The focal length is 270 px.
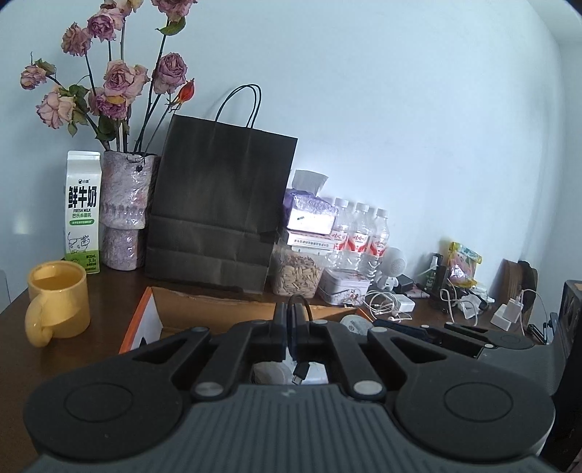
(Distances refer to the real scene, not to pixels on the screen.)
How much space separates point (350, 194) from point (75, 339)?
0.657 m

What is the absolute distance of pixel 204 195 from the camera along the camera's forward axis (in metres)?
0.499

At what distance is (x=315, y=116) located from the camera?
0.599 meters

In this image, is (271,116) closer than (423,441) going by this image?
No

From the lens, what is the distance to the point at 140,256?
51.8 centimetres

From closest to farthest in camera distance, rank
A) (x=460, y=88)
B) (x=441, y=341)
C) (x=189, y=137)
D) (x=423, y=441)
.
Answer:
(x=423, y=441) → (x=441, y=341) → (x=189, y=137) → (x=460, y=88)

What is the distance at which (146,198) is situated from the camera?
1.561ft

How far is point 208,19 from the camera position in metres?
0.461

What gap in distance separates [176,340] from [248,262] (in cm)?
46.6

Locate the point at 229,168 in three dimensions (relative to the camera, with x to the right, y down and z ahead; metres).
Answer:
(-0.113, -0.142, 0.498)

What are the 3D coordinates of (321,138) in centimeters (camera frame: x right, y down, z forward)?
(7.8, -25.0, 61.9)

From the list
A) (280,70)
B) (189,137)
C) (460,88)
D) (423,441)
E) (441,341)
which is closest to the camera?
(423,441)

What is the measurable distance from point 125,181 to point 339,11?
679 mm

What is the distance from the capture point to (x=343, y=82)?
58.7cm

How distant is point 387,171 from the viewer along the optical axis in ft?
2.246

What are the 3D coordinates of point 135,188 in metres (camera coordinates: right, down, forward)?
(-0.291, -0.103, 0.449)

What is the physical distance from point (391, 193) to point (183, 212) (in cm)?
53.5

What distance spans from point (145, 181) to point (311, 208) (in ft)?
1.079

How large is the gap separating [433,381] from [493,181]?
109.5 cm

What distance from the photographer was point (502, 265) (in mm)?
958

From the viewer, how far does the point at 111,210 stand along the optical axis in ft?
1.438

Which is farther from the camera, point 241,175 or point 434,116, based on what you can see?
point 434,116
